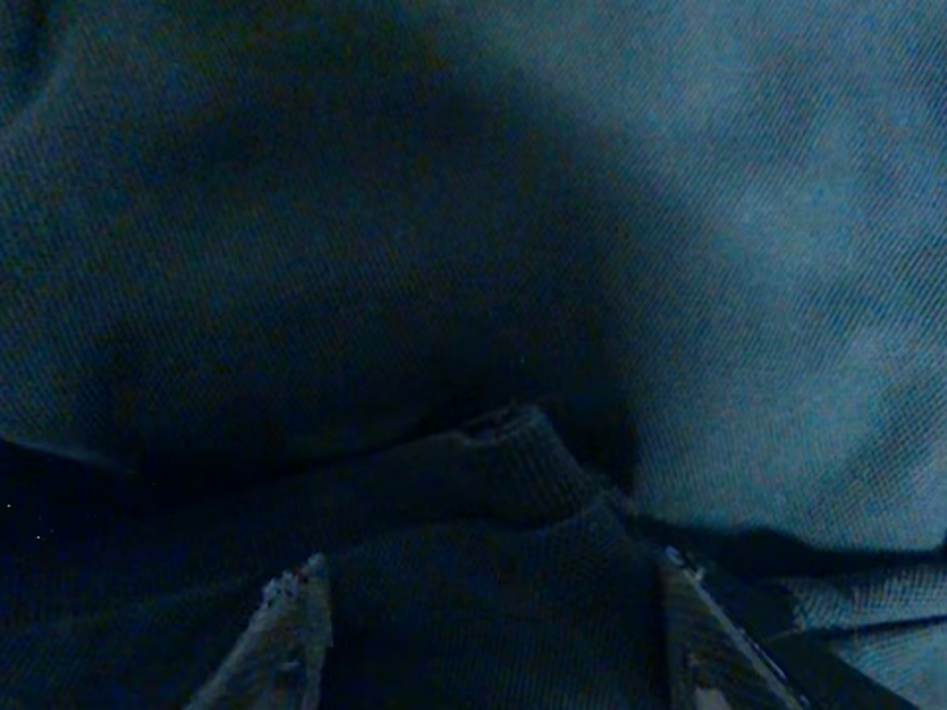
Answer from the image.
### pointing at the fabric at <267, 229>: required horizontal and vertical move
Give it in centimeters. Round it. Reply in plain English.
Aiming the tool tip at the fabric at <267, 229> without moving forward requires 3 cm to the left and 5 cm up.

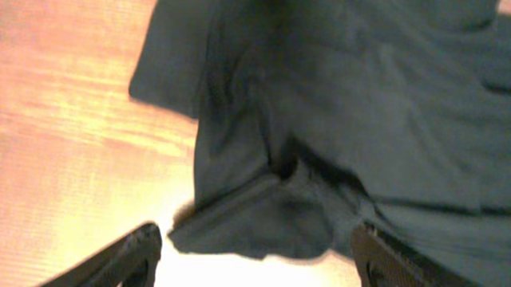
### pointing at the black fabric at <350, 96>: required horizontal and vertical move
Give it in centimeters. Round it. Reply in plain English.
Aiming the tool tip at the black fabric at <350, 96> without moving forward requires 9 cm to the right and 0 cm up.

